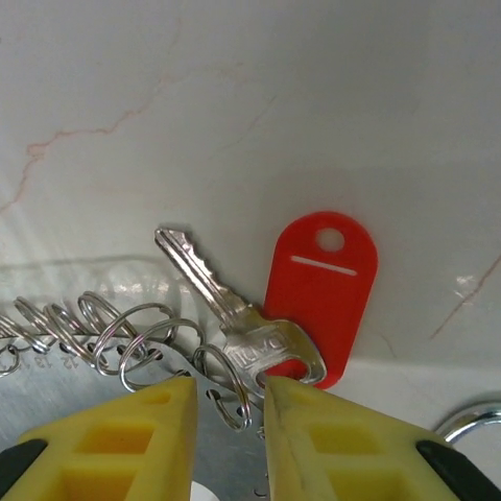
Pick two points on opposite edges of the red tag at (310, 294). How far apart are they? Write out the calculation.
Physical size ≈ 2.2 cm
Edge pixels: (268, 282), (363, 310)
Apparent size = √((363 - 268)² + (310 - 282)²) = 99 px
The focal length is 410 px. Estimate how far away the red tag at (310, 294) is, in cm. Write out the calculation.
Depth = focal length · physical size / apparent size = 410 · 2.2 / 99 = 9.1 cm
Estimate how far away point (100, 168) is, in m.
0.09
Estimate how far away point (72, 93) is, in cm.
8.8
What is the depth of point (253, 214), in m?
0.09
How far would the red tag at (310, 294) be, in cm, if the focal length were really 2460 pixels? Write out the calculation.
Depth = focal length · physical size / apparent size = 2460 · 2.2 / 99 = 54.7 cm
